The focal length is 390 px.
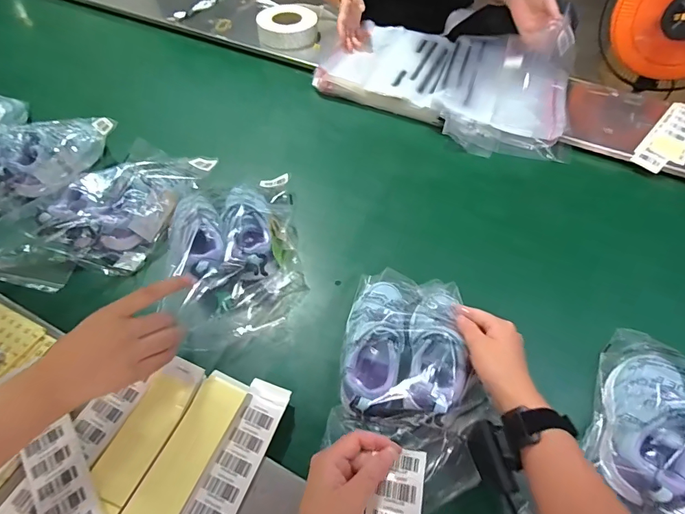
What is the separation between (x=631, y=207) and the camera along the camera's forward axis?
2.335 feet

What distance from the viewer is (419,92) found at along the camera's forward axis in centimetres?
83.4

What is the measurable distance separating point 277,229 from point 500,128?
1.674 ft

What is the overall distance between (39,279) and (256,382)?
0.33 metres

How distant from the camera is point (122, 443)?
0.42 metres

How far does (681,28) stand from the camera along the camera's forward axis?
2.846ft

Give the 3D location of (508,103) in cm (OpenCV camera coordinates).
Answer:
(34.1, -31.6, 81.0)

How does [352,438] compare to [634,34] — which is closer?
[352,438]

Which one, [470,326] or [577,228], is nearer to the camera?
[470,326]

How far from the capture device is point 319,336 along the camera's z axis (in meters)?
0.55

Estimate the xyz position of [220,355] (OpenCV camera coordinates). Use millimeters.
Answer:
(-161, 130, 513)

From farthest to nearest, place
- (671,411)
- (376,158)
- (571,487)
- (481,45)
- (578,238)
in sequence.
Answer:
1. (481,45)
2. (376,158)
3. (578,238)
4. (671,411)
5. (571,487)

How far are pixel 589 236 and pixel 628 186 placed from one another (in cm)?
14.0

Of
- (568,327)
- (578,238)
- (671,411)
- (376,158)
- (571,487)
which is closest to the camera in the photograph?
(571,487)

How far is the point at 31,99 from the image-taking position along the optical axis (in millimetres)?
1042

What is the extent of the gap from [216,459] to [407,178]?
0.57m

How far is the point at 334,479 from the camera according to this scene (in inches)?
13.98

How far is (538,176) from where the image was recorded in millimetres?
768

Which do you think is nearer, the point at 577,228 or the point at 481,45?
the point at 577,228

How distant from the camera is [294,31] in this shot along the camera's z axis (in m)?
0.94

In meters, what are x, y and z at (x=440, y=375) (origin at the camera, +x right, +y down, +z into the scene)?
(0.110, 0.133, 0.441)

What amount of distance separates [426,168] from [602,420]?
0.50 meters

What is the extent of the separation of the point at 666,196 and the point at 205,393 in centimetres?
84.2
